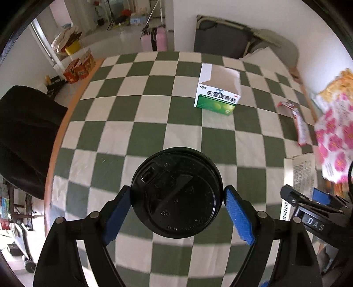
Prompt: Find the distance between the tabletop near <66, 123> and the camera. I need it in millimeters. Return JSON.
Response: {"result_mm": 293}

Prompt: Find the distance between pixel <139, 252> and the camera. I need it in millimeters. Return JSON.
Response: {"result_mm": 196}

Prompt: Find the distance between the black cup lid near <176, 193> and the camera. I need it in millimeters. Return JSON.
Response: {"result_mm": 103}

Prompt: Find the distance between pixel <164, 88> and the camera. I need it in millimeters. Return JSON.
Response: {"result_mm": 319}

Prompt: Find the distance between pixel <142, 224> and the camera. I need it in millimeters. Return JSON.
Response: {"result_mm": 217}

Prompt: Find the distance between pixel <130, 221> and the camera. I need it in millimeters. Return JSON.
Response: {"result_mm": 218}

